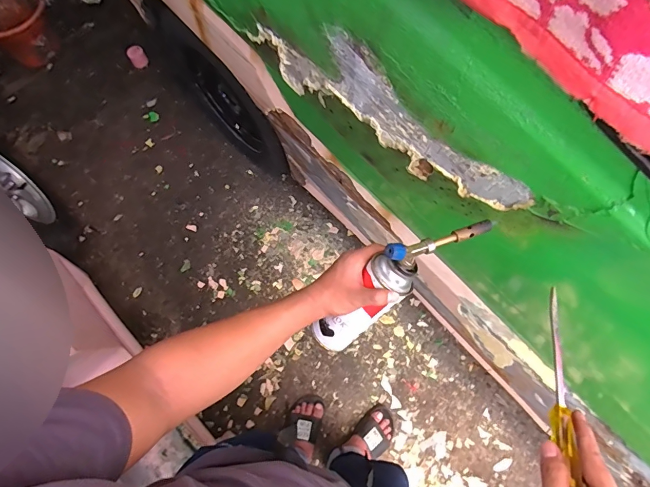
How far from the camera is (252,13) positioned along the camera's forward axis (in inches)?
24.35

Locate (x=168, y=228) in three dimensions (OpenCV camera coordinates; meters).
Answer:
(-0.532, -0.052, 1.370)

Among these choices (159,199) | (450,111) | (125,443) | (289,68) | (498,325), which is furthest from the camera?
(159,199)

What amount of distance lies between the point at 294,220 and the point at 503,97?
1.040 m

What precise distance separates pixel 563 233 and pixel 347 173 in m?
0.720

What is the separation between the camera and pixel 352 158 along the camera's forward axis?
53.47 inches

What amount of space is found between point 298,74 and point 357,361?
92.5 centimetres

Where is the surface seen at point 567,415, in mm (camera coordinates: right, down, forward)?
(229, 162, 380)

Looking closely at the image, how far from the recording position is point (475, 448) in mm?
1228

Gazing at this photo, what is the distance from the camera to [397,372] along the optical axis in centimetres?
128.4

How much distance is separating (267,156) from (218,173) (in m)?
0.300

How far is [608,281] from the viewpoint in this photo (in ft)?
3.702

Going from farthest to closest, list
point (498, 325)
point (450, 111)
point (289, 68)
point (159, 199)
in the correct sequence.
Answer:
point (159, 199), point (498, 325), point (289, 68), point (450, 111)

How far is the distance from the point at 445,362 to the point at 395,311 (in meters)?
0.225

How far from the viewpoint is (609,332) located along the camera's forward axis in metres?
1.169

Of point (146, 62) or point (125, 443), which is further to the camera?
point (146, 62)

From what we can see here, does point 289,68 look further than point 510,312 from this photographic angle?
No

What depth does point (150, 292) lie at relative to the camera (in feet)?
4.377

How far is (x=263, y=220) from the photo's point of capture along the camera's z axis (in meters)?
1.391

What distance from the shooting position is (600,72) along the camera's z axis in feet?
1.001

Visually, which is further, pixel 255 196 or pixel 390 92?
pixel 255 196

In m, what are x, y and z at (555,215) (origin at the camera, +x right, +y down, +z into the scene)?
(0.250, -0.031, 0.438)

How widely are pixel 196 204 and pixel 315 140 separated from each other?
0.714 metres
